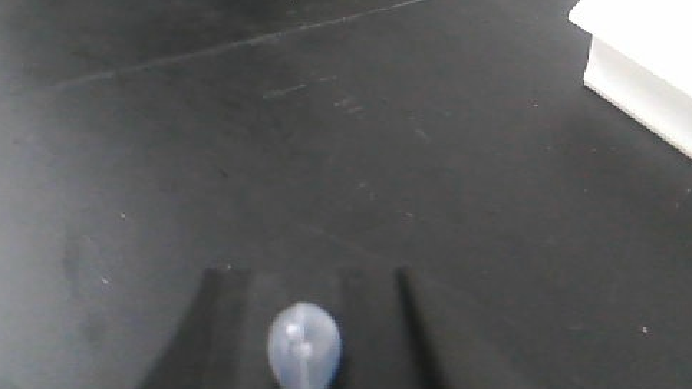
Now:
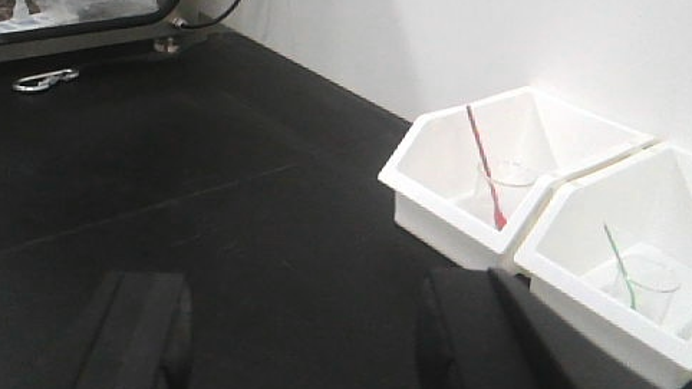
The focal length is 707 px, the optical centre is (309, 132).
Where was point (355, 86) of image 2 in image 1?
out of view
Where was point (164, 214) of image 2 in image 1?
[260, 53]
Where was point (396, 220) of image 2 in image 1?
[587, 80]
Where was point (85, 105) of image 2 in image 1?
out of view
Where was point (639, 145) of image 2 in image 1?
out of view
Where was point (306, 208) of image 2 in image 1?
[454, 56]
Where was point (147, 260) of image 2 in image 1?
[232, 115]
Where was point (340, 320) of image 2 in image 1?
[504, 225]
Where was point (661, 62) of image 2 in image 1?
out of view
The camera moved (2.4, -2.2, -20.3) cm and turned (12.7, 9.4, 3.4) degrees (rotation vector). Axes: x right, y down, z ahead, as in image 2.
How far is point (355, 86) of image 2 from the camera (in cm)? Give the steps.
In image 1: out of view, so can't triangulate
Depth ~ 107.2 cm
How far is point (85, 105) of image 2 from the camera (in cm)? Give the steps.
In image 1: out of view, so can't triangulate
Depth ~ 95.1 cm
